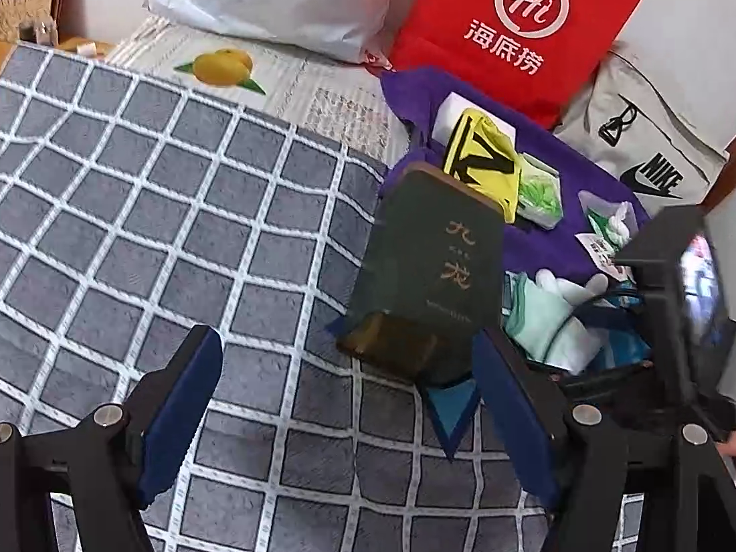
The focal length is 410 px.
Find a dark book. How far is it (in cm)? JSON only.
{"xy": [429, 280], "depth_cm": 21.2}
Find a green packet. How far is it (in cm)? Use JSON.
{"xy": [541, 187], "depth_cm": 35.8}
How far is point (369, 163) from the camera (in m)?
0.32
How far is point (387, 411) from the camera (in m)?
0.22
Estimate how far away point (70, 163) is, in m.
0.23
